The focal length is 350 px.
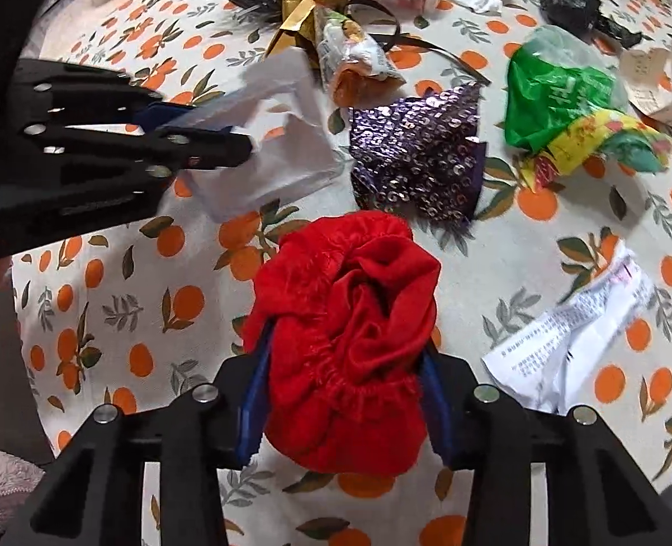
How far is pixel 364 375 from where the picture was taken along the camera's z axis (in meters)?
0.09

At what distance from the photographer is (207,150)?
0.14 m

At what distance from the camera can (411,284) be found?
9.6 centimetres

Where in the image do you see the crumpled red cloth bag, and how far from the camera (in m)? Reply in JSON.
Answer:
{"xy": [345, 347], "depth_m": 0.094}

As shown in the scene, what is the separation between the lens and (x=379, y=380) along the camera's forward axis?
9.3 cm

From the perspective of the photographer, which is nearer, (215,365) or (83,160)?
(83,160)

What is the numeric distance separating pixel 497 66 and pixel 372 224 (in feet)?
0.61

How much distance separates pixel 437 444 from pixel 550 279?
0.419ft

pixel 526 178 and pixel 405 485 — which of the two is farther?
pixel 526 178

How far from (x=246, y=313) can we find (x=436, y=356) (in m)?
0.11

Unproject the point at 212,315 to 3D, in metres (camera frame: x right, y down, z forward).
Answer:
(-0.067, 0.024, 0.179)

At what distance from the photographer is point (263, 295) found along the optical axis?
0.364ft

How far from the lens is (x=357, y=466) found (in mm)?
100

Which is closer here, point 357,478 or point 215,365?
point 357,478

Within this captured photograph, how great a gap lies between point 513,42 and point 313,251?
246 millimetres

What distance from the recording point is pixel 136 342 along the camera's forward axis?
0.596 ft

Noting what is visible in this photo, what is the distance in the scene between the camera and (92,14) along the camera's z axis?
1.90 m

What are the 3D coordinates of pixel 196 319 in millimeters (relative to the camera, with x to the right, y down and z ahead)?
(-78, 27, 180)
